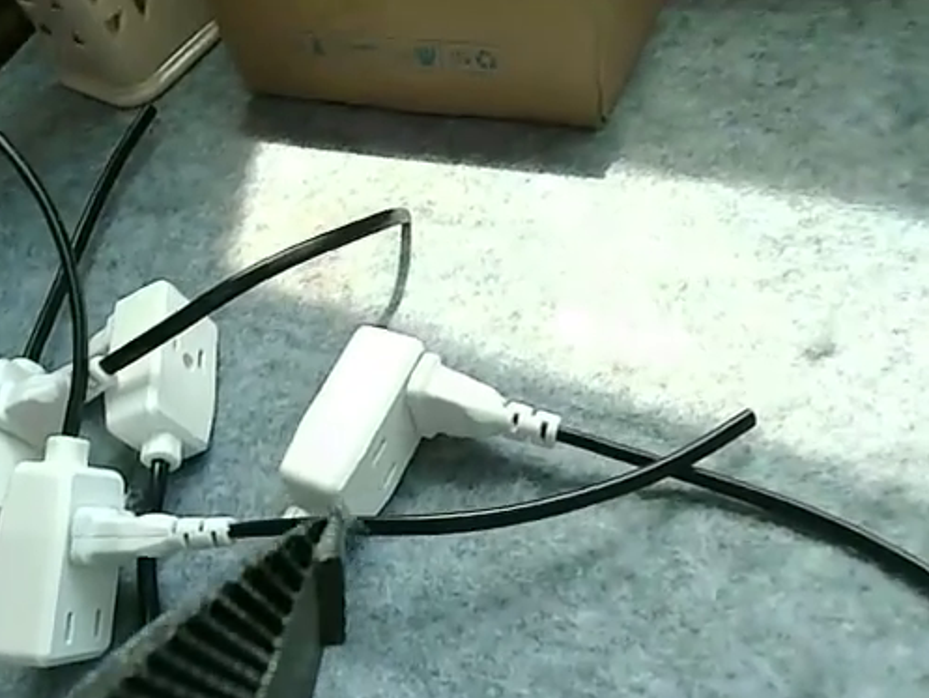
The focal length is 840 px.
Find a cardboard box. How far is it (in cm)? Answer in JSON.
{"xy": [425, 29], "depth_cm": 27.7}
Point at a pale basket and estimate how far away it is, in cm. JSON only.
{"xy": [96, 17], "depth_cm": 33.1}
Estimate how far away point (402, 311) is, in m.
0.26
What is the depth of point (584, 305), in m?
0.24
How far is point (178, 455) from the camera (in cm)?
23.7
